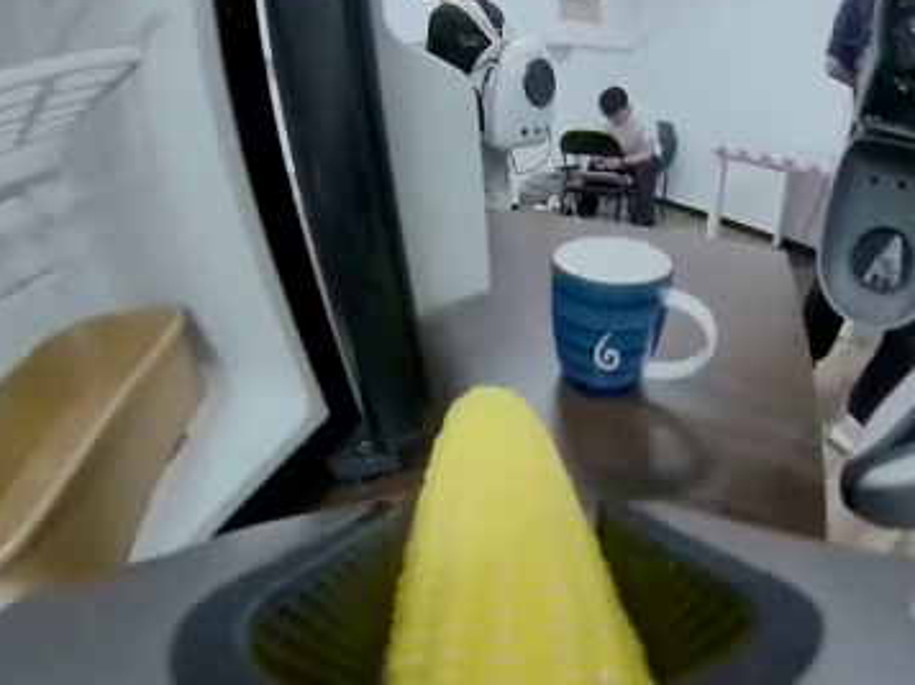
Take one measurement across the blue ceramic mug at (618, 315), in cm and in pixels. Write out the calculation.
Physical size ≈ 9.6 cm
Opposite edges: (554, 315), (713, 315)
Size in pixels = 713 - 554 = 159 px
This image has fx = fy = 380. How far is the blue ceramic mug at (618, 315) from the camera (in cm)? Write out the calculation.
Depth = focal length * physical size / size in pixels = 380 * 9.6 / 159 = 22.9 cm
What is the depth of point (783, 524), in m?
0.16
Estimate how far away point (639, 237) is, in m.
0.52
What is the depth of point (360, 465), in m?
0.20
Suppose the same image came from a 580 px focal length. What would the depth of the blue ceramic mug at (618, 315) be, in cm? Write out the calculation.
Depth = focal length * physical size / size in pixels = 580 * 9.6 / 159 = 35.0 cm
